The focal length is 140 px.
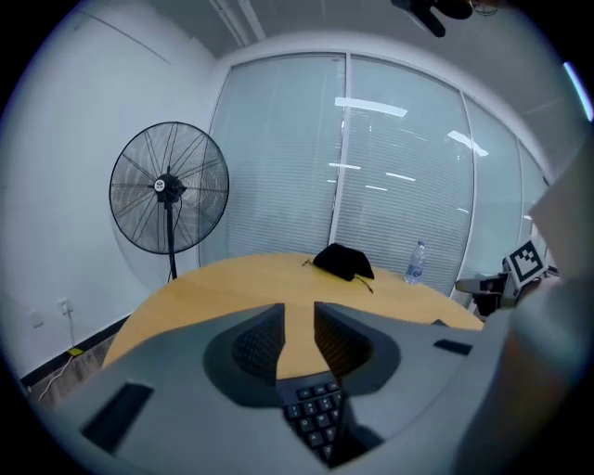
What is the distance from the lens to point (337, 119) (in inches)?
26.76

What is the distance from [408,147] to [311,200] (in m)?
0.71

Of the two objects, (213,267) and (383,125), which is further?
(383,125)

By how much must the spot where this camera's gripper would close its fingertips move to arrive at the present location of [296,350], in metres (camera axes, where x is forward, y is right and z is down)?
(0.090, -0.010, 0.135)

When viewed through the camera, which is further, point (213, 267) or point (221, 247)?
point (221, 247)

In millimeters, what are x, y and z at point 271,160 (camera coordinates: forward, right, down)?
(796, -162, -485)

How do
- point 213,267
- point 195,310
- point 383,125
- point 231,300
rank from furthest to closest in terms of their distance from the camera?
point 383,125 → point 213,267 → point 231,300 → point 195,310

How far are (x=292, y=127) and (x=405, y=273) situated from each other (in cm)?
116.3

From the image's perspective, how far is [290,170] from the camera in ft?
2.60

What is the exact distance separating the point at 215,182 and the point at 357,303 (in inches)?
34.69

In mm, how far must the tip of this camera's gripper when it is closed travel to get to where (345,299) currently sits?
316

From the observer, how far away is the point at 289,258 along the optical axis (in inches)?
25.91

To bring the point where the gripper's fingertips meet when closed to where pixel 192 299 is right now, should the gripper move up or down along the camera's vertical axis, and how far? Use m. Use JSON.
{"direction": "down", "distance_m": 0.087}

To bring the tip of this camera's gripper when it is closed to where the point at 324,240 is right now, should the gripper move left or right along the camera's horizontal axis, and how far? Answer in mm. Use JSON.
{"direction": "right", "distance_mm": 154}

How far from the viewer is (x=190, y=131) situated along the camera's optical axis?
0.52 metres

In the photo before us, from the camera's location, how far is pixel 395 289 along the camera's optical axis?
443mm

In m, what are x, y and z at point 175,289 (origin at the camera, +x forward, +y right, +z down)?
(0.277, -0.307, 0.129)

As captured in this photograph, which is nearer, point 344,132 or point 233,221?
point 344,132

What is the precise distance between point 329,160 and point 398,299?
76.7 cm

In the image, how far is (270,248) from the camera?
2.939ft

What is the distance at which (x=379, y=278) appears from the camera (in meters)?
0.54

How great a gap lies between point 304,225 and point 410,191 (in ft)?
2.25

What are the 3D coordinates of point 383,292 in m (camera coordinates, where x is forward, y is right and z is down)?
(0.423, 0.297, 0.186)

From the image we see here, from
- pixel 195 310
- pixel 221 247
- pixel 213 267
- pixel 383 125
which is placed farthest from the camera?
pixel 221 247

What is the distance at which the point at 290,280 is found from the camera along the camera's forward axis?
0.44m

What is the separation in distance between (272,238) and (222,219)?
0.40 m

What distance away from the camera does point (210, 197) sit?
27.90 inches
